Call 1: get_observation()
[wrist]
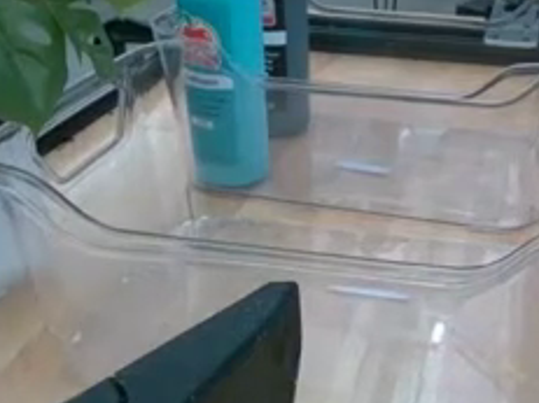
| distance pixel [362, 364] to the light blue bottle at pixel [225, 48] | 21.6 centimeters |
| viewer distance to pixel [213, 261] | 28.1 centimeters |
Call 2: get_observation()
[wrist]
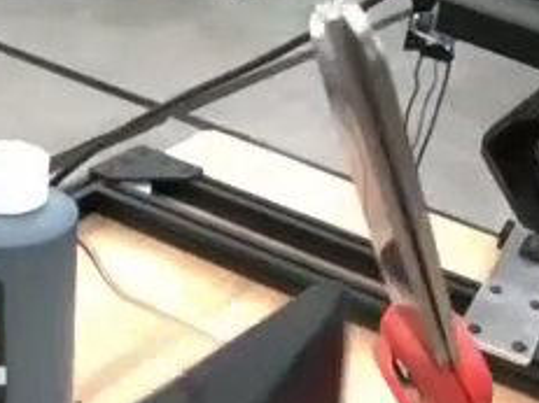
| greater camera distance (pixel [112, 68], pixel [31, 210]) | Pixel [112, 68] |
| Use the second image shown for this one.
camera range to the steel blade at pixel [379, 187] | 8.3 centimeters |
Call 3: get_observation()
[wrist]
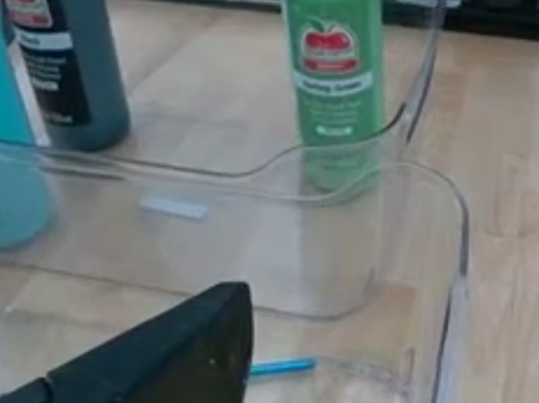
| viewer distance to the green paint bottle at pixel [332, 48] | 36.2 centimeters |
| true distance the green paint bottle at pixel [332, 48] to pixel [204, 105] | 17.9 centimeters |
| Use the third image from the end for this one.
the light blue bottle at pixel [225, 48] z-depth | 44.2 centimeters |
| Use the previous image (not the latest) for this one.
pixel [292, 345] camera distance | 8.5 centimeters |
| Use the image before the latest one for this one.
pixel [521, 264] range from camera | 54.4 centimeters |
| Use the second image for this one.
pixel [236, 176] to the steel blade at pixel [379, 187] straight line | 56.6 centimeters |
